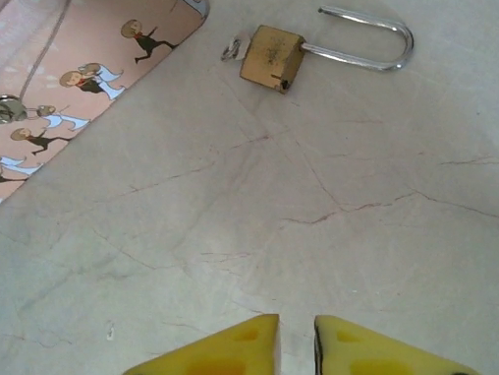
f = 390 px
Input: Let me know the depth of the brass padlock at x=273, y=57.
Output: 19.4 centimeters
